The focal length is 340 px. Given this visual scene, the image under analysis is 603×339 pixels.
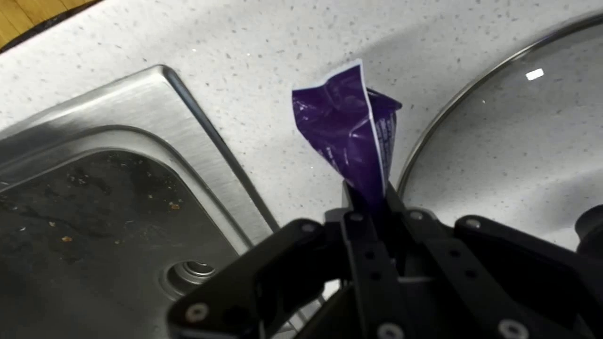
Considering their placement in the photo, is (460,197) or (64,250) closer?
(460,197)

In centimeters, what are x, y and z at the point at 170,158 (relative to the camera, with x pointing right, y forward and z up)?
(-10.0, 25.7, 0.5)

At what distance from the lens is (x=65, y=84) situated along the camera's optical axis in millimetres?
225

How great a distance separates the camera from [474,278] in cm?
8.6

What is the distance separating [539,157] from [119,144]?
31.6cm

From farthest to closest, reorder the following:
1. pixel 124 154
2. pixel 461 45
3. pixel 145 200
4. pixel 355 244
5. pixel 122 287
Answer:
pixel 122 287
pixel 145 200
pixel 124 154
pixel 461 45
pixel 355 244

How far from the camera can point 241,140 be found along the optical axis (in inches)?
9.83

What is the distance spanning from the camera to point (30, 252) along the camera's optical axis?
474 mm

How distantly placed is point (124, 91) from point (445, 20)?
0.21 m

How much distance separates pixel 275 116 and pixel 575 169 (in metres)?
0.24

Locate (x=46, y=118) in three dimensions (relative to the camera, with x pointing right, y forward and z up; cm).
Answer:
(-17.5, 23.3, 3.2)

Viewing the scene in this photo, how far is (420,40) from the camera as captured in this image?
0.21 metres

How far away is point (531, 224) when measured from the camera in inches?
11.85

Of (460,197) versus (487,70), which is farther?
(460,197)

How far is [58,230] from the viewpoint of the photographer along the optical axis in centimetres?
46.2

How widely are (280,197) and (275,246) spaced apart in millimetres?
169

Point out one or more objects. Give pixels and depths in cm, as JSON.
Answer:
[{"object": "purple wrapper", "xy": [336, 117], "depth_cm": 13.9}]

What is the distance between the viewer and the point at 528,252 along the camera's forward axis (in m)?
0.11
